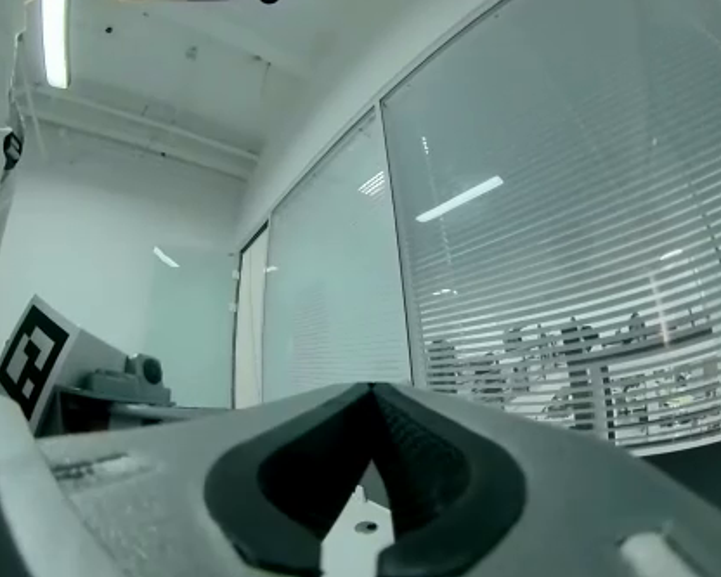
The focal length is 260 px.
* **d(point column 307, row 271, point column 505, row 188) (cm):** 103
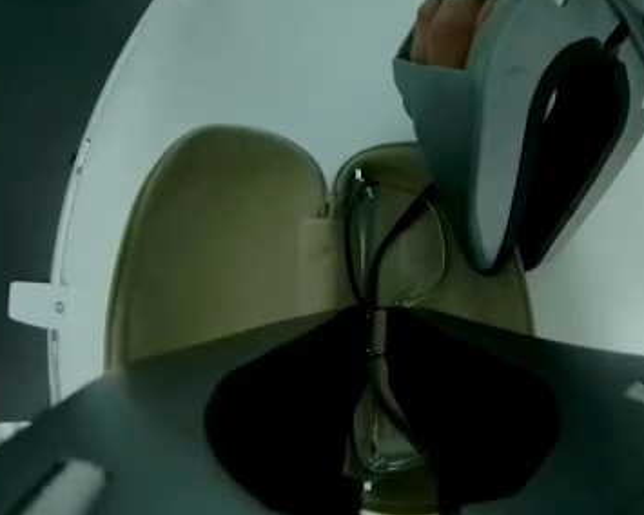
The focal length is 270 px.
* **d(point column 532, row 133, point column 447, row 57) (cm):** 4
